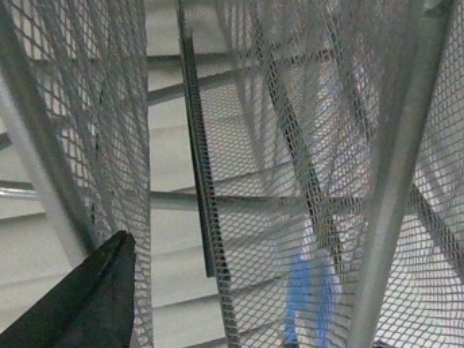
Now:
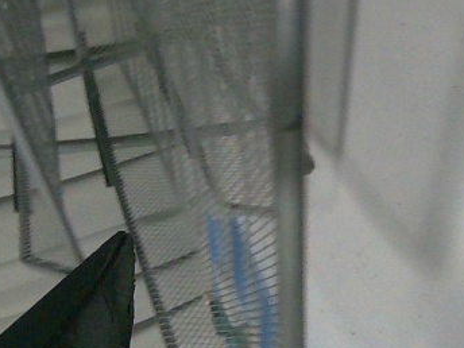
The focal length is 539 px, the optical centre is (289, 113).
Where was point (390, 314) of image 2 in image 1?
out of view
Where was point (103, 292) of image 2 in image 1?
on the gripper
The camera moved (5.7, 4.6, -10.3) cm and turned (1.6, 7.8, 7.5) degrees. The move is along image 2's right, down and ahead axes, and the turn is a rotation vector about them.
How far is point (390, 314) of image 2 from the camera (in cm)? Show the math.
Same point in image 1: out of view, so can't triangulate
Depth ≈ 31.7 cm
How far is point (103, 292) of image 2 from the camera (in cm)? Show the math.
Same point in image 1: it moves with the camera, so can't triangulate
Depth ≈ 8.4 cm
